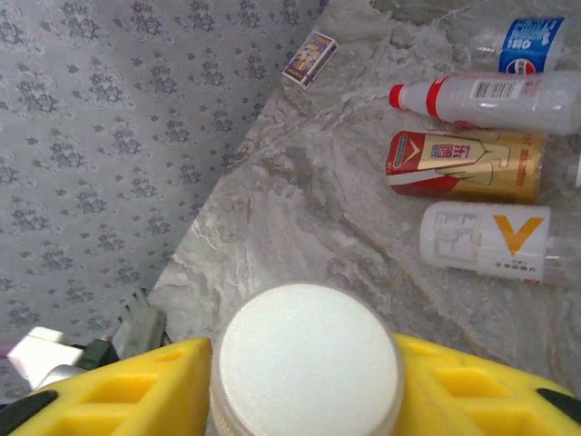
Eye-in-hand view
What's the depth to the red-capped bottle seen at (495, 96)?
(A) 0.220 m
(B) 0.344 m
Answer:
(B) 0.344 m
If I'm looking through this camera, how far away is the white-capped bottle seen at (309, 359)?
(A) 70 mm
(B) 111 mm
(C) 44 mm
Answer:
(A) 70 mm
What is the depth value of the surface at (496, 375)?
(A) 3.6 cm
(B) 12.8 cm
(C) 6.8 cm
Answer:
(C) 6.8 cm
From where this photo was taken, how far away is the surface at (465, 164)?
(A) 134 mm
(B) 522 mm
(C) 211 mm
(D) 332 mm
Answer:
(D) 332 mm
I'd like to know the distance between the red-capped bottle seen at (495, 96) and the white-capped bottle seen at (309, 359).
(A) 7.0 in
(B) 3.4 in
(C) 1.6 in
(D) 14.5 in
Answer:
(D) 14.5 in
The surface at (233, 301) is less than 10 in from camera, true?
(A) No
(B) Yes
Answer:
(A) No
